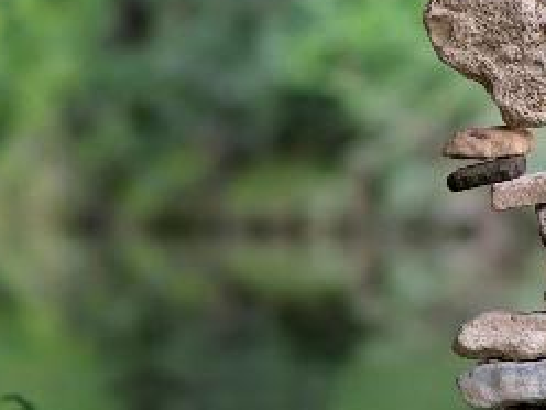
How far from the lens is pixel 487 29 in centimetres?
534

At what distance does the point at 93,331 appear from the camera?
17.2m

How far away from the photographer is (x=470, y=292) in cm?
1844

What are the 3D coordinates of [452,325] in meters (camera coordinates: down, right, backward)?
(0.77, 1.15, -16.12)

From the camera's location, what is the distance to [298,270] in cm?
2356

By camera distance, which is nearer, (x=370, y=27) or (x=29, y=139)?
(x=370, y=27)

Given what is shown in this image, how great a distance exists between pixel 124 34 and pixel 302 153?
3.86 metres

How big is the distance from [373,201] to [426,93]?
6.33 feet

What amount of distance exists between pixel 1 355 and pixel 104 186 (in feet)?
57.4

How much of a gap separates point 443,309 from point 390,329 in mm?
1160

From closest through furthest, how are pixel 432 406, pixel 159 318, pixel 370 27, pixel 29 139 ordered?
pixel 432 406 < pixel 159 318 < pixel 370 27 < pixel 29 139

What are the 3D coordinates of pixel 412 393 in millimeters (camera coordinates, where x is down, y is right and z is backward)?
(917, 682, -12300)

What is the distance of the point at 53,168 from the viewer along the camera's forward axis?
3418 cm

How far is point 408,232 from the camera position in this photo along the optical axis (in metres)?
28.1

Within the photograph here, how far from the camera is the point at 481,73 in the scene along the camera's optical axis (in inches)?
212

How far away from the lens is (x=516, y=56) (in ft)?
17.5

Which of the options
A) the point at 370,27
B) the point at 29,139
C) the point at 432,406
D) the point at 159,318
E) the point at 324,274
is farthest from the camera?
the point at 29,139

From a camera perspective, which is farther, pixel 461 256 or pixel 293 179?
pixel 293 179

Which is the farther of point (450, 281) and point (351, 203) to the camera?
point (351, 203)

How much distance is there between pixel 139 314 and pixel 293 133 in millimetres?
12255

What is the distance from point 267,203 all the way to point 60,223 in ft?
17.0

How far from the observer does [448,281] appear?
20301 millimetres

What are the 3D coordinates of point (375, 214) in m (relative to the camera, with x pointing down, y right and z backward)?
(0.11, 1.18, -28.88)
